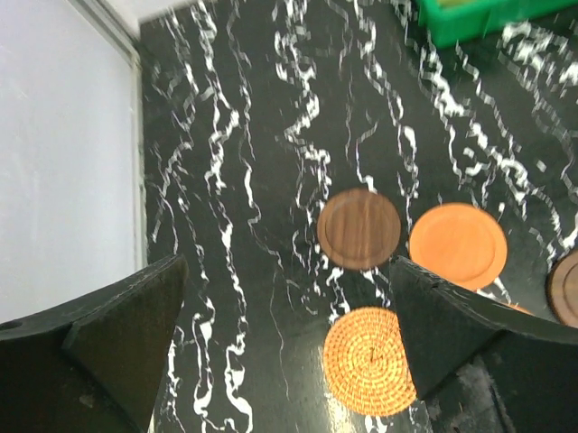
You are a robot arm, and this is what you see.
the orange-brown coaster at (459,245) left/right from fingers: 17cm to the right
the dark brown coaster at (358,227) lateral position vs fingertips: 7cm to the right
jaw tip to the woven orange coaster at (371,360) distance: 24cm
the orange-brown coaster at (459,245) depth along approach from the jaw tips: 13cm
